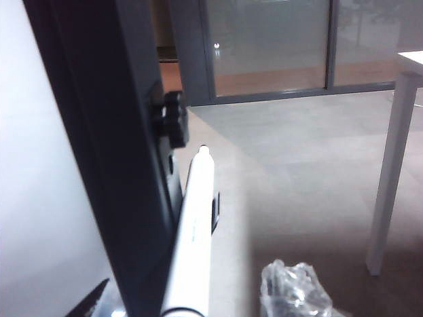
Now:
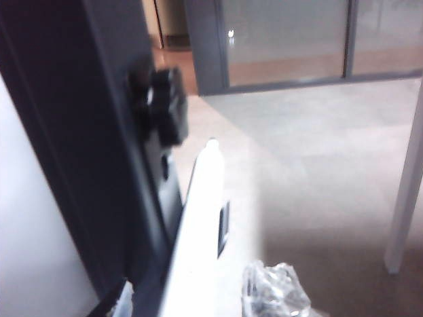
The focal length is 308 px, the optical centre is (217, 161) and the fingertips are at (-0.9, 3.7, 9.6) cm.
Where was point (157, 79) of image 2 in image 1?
[169, 99]
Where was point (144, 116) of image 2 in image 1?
[160, 126]
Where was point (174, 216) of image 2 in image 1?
[177, 203]
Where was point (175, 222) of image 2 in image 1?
[178, 209]
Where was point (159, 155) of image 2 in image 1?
[167, 155]
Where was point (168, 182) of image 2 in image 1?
[173, 176]
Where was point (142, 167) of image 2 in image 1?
[157, 162]
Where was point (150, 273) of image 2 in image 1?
[162, 245]
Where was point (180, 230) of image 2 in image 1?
[182, 215]
